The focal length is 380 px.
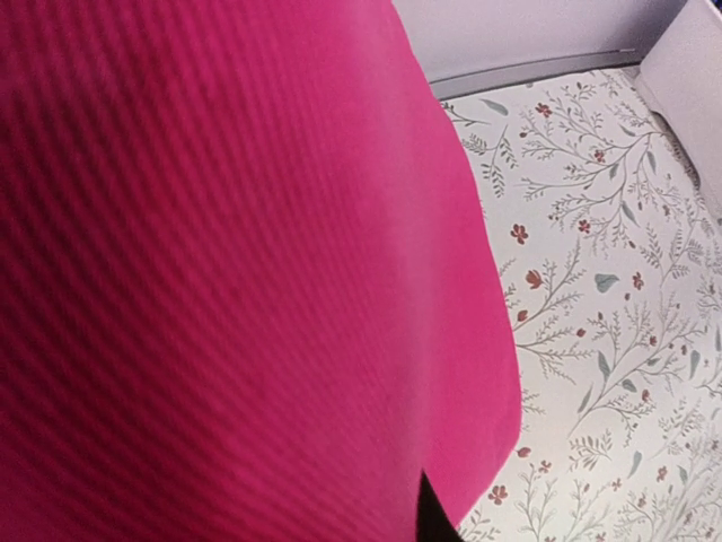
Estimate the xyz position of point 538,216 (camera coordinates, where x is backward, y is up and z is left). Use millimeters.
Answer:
(-308, 43, -157)

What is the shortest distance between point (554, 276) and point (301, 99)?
0.29 meters

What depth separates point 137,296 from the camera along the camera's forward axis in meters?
0.04

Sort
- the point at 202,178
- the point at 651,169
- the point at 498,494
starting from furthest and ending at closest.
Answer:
the point at 651,169, the point at 498,494, the point at 202,178

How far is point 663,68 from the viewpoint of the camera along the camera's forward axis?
311 mm

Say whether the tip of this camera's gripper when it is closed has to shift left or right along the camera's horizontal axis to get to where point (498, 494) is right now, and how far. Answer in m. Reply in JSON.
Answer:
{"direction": "right", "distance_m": 0.109}

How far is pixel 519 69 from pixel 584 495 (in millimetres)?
419

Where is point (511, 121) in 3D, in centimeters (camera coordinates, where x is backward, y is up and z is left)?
(-32.9, 13.7, -14.6)

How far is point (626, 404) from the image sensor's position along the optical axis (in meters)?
0.28

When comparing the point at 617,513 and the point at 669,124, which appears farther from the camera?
the point at 669,124

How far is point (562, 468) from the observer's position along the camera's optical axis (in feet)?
0.85

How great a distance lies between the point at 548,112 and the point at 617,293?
19.1cm

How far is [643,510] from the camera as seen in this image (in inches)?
9.94

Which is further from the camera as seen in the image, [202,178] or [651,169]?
[651,169]

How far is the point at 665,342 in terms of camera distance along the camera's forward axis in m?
0.29

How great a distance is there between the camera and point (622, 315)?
295mm

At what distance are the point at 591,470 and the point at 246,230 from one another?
35.0cm

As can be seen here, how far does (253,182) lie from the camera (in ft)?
0.20

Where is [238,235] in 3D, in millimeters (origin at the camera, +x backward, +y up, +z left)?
(-59, 5, 19)

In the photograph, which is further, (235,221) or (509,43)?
(509,43)

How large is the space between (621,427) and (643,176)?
264mm

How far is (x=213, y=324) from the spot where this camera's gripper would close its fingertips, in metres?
0.06

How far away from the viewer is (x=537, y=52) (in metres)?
0.34

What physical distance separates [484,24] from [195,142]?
12.63 inches

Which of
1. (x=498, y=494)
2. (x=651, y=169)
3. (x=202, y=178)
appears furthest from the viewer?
(x=651, y=169)

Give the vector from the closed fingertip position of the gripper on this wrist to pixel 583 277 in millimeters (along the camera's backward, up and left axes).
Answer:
(-206, 42, -199)

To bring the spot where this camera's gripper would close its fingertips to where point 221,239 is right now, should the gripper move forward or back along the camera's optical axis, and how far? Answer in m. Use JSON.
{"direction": "back", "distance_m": 0.037}
